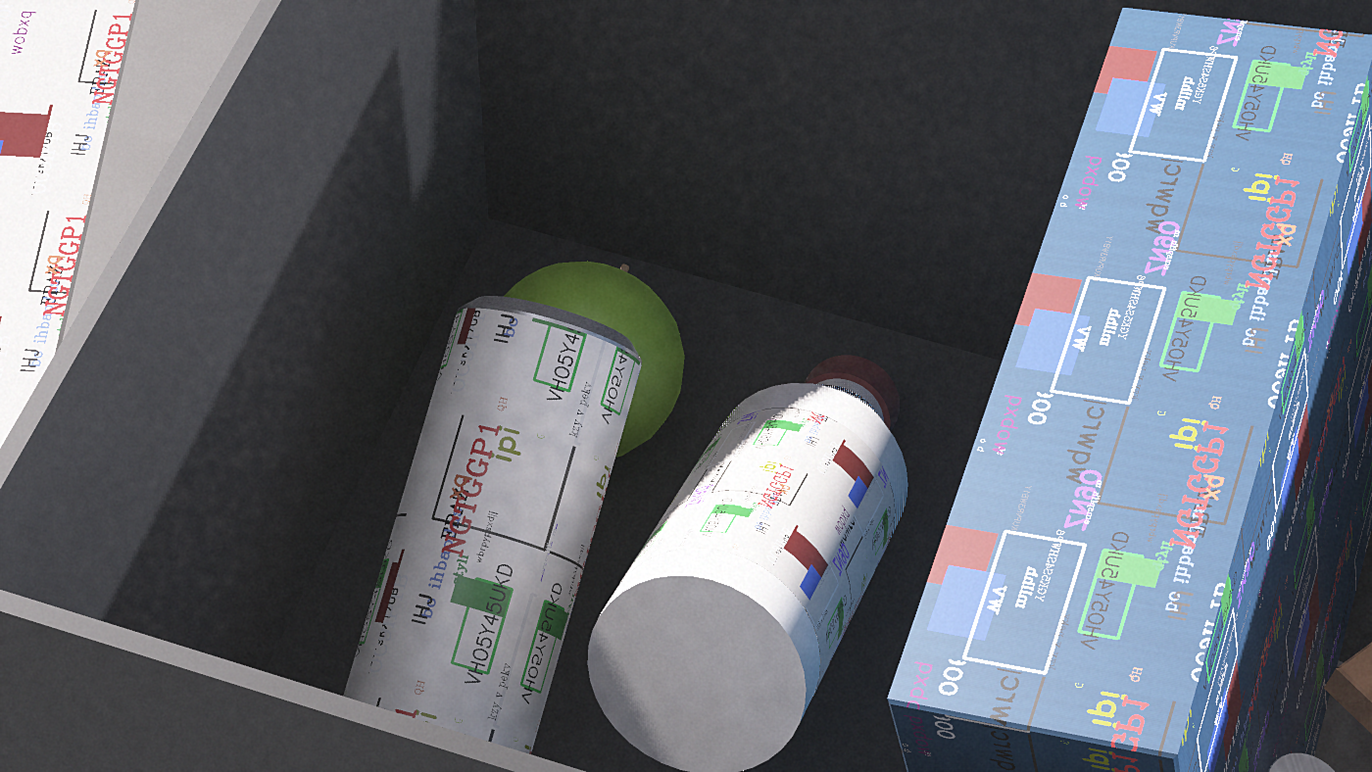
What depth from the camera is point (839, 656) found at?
2.971ft

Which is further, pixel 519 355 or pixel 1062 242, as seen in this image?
pixel 519 355

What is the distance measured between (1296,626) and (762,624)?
13.3 cm

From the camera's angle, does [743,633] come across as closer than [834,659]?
Yes

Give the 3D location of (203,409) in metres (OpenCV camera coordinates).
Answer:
(-0.122, 0.006, 0.788)

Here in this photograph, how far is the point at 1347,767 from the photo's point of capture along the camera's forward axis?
87.4 cm

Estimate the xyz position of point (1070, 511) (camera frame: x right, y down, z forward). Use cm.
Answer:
(8.5, 2.8, 69.5)

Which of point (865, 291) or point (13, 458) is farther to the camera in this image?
point (865, 291)

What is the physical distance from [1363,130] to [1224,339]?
0.081m

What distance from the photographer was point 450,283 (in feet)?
3.209

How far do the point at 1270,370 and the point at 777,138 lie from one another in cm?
24.8

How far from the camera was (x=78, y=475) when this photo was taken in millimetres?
718

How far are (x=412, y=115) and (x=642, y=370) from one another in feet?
0.325

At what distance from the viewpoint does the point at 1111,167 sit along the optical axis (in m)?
0.753

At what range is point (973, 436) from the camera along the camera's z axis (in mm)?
952

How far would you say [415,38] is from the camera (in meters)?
0.873

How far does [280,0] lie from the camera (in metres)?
0.761
